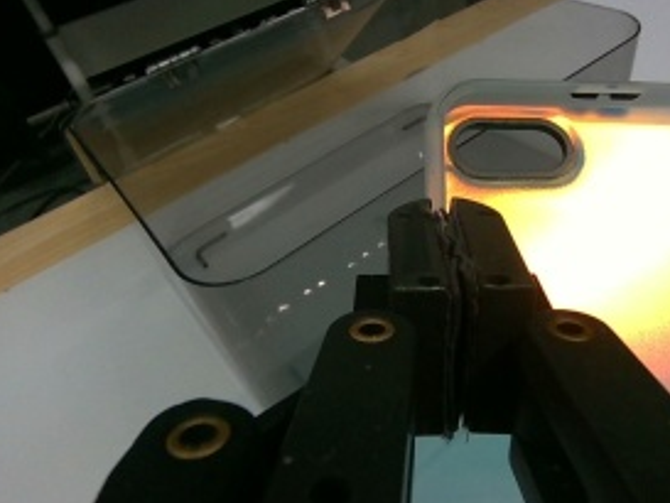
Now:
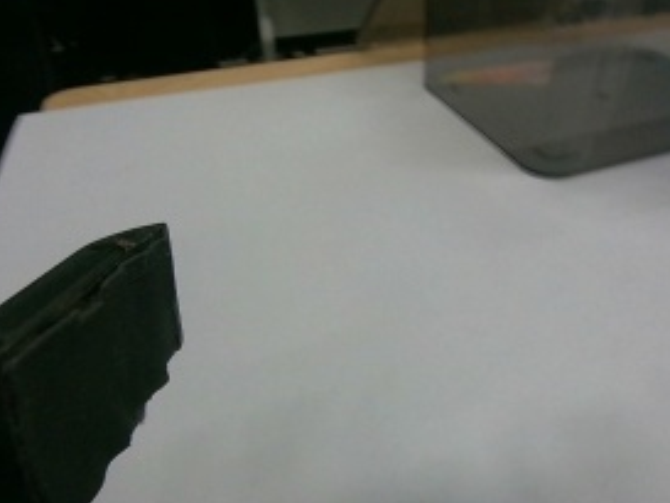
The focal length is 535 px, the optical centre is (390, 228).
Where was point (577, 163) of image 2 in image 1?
hidden
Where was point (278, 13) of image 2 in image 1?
[81, 50]
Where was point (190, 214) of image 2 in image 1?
out of view
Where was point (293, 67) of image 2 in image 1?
[16, 246]
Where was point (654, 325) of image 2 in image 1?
out of view
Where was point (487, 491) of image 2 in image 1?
out of view
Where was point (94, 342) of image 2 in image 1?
on the gripper
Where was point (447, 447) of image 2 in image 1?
out of view
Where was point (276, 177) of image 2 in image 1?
out of view
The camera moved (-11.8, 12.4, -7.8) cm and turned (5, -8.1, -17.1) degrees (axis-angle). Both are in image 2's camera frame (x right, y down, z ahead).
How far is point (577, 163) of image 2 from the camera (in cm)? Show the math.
In image 1: hidden, so can't triangulate
Estimated depth ≈ 29.8 cm
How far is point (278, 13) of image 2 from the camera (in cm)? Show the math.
In image 1: (81, 50)
Lens distortion: small
Without the rotation = (81, 50) rotated by (-5, 8.1, 17.1) degrees = (233, 44)
Disparity in x = 233 - 278 = -45 px
Pixels from centre = 233 - 390 = -157 px
Depth = (focal length * move right - pixels from centre * move ahead) / disparity = (535 * (-11.8) - (-157) * (-7.8)) / (-45) = (-6313 - 1224.6) / (-45) = -7537.6 / (-45) = 167.5 cm
